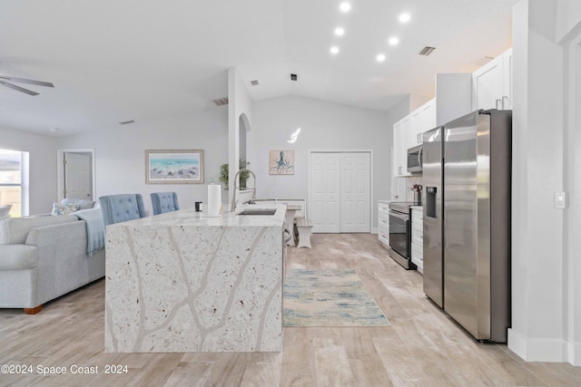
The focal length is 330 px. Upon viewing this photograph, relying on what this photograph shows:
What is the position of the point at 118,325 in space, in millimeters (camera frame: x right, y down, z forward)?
(-1118, 862, 2166)

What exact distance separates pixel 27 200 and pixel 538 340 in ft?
29.7

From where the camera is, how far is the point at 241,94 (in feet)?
20.6

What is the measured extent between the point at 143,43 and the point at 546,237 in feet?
15.5

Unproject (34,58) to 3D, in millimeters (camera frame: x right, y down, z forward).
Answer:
(-3374, -1786, 4398)

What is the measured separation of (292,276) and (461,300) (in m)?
2.01

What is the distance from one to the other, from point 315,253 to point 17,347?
4038mm

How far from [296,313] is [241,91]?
14.7ft

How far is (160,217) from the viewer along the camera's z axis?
2592 mm

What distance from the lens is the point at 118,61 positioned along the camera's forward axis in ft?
15.5

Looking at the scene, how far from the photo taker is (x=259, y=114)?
26.1 ft

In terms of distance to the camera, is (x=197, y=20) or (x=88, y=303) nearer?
(x=88, y=303)

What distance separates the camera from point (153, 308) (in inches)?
84.6

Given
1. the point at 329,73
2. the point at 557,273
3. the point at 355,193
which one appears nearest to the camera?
the point at 557,273

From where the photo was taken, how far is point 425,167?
10.6 feet

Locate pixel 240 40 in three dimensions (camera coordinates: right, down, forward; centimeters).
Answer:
(-70, -214, 464)

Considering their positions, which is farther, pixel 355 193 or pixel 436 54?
pixel 355 193

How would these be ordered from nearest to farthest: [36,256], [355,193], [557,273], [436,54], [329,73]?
[557,273] → [36,256] → [436,54] → [329,73] → [355,193]

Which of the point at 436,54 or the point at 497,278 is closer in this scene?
the point at 497,278

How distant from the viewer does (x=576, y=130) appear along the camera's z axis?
2.03 metres

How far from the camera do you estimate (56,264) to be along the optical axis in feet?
10.2

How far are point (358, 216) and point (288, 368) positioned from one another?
622 centimetres

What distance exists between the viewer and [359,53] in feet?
16.8
